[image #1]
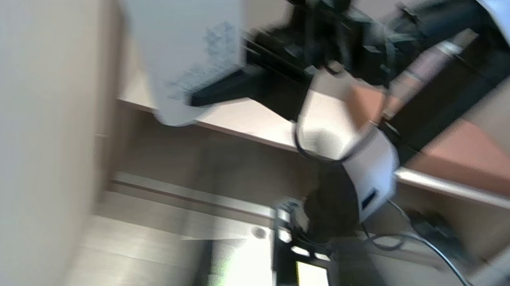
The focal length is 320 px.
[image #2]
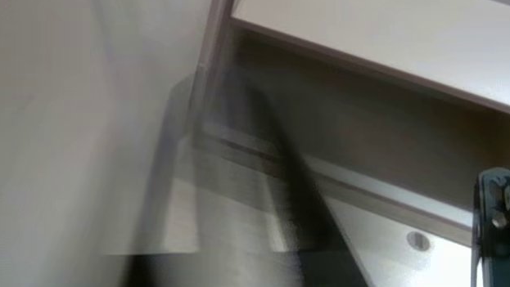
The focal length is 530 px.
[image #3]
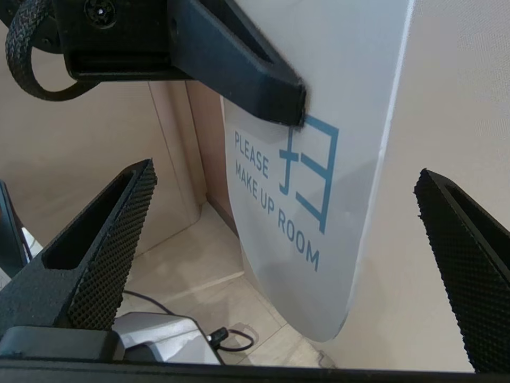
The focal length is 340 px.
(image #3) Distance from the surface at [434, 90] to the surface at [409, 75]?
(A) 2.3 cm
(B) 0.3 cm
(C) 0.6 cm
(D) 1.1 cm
(A)
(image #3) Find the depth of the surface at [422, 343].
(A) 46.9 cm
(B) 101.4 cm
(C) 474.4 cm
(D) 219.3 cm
(A)
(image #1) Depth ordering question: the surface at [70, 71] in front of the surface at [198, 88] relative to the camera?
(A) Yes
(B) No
(B)
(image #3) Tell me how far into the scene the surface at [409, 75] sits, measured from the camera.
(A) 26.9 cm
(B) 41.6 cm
(A)
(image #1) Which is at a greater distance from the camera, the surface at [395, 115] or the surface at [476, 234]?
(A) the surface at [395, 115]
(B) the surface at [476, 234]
(B)
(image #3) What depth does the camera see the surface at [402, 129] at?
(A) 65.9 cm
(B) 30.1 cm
(B)
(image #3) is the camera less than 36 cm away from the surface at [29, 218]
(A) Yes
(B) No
(B)
